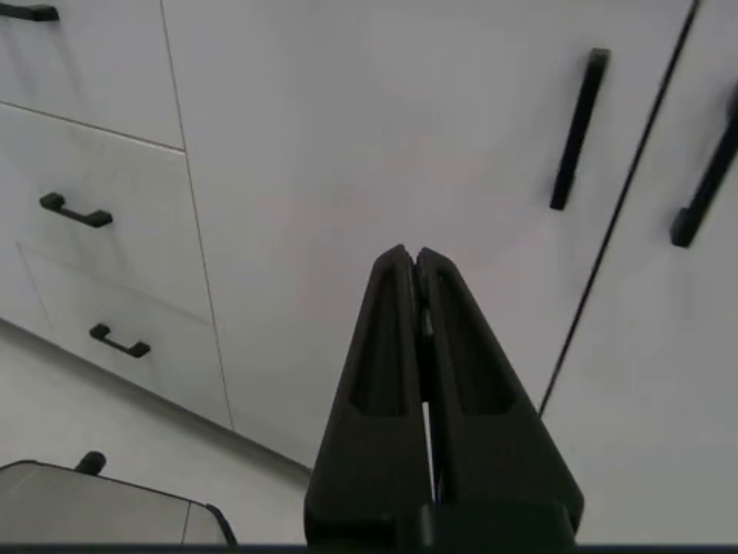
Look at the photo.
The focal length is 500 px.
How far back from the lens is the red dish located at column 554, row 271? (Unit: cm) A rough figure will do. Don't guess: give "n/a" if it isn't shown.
n/a
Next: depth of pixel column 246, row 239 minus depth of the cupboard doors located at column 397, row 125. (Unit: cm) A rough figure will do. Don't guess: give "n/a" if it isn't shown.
13 centimetres.
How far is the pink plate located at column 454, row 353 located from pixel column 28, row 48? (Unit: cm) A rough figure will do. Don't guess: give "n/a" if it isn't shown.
n/a
